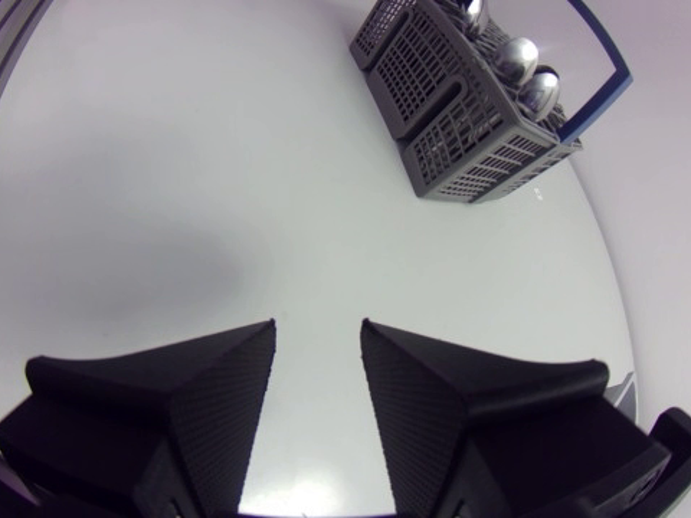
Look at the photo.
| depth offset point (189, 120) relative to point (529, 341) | -87 mm |
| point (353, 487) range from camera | 171 mm |
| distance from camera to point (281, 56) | 269 mm |
